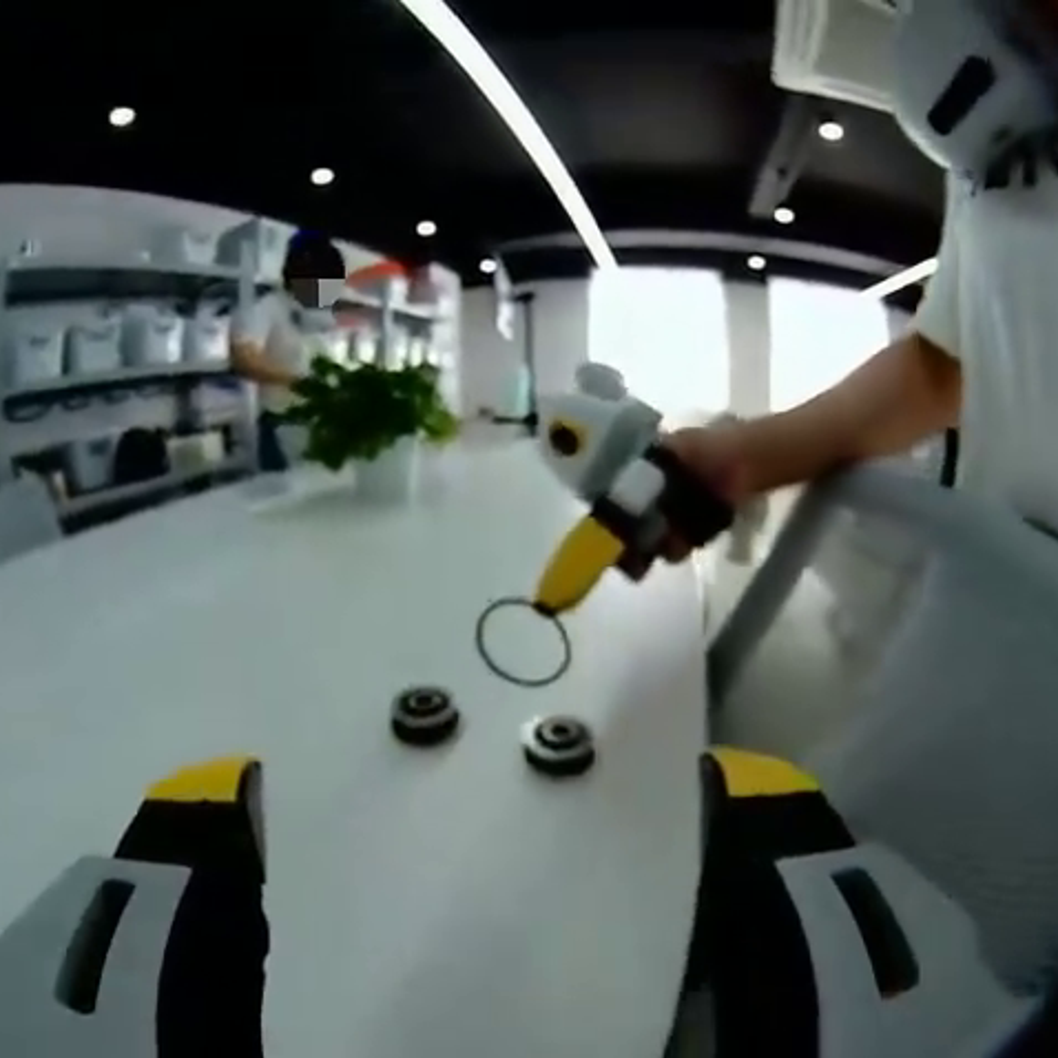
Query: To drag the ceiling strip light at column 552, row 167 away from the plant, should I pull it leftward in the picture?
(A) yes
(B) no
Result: (B)
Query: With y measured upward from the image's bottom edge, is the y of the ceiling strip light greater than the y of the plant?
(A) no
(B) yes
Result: (B)
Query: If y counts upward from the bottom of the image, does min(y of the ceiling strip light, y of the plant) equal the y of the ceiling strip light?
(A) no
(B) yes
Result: (A)
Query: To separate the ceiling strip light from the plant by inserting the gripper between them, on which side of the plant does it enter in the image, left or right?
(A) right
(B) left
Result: (A)
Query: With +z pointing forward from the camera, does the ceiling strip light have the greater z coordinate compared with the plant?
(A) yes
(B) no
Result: (A)
